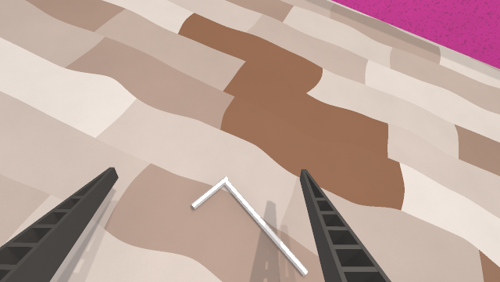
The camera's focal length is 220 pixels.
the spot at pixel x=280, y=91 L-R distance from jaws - 0.050 meters to the right
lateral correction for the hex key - right
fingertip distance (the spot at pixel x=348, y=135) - 0.123 meters
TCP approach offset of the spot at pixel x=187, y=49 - 0.120 meters
